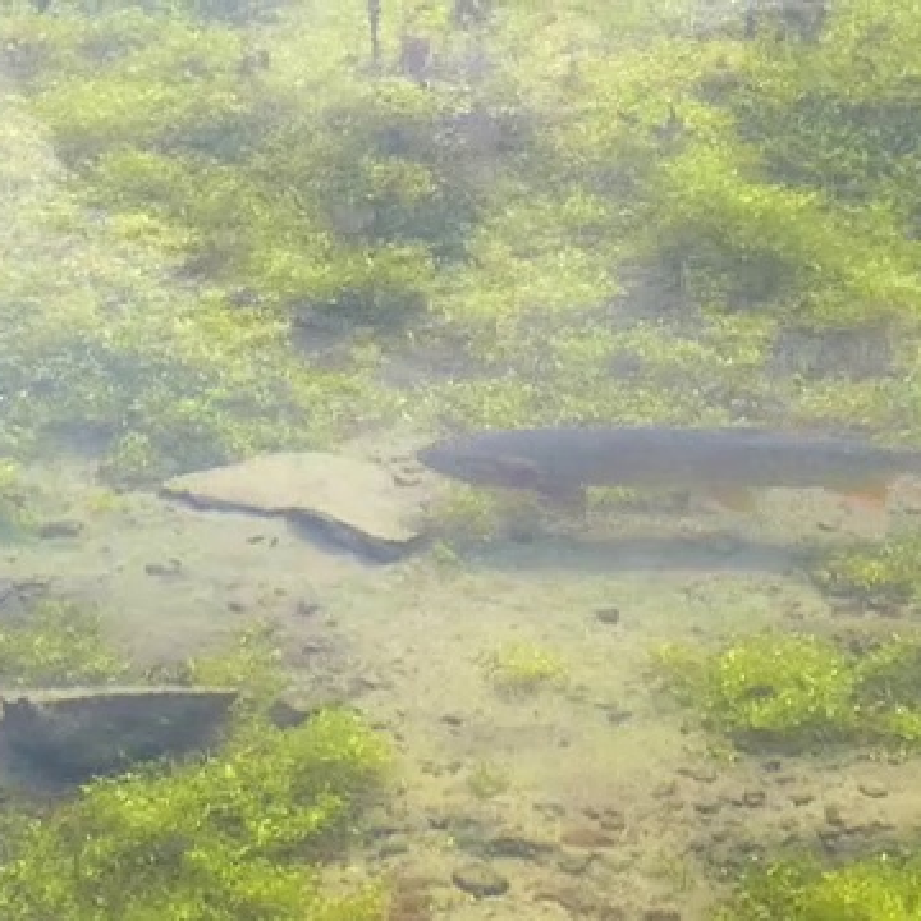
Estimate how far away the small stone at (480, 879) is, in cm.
577.5
